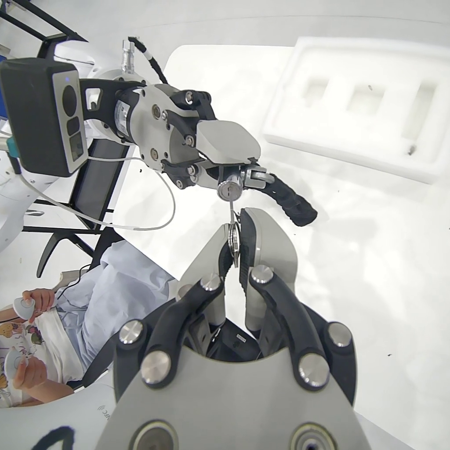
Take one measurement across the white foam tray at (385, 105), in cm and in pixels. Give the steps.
Physical span ≈ 21.2 cm
Opposite edges: (354, 162), (385, 40)
Span in the image = √((385 − 354)² + (162 − 40)²) = 126 px
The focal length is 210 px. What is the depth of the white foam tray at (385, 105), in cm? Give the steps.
Depth = focal length × physical span / span in the image = 210 × 21.2 / 126 = 35.3 cm
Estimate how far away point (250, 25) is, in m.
1.173
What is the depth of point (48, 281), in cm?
202.5
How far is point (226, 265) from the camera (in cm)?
10.7
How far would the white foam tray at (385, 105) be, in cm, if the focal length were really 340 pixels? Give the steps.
Depth = focal length × physical span / span in the image = 340 × 21.2 / 126 = 57.2 cm
